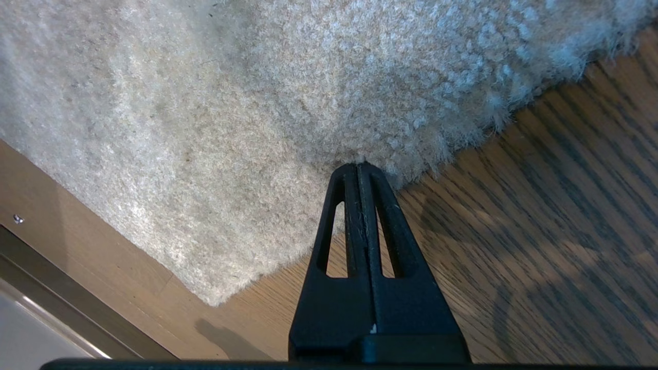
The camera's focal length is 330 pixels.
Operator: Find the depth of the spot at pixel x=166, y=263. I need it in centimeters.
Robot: 28.8 cm
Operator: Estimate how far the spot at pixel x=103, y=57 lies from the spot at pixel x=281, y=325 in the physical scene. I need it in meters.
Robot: 0.239 m
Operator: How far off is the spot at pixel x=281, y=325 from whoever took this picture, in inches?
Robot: 11.6 in
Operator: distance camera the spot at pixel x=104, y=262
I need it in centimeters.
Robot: 42.5 cm
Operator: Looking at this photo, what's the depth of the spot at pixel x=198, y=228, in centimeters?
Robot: 22.6 cm
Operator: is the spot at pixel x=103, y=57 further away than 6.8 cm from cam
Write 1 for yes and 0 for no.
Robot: 1
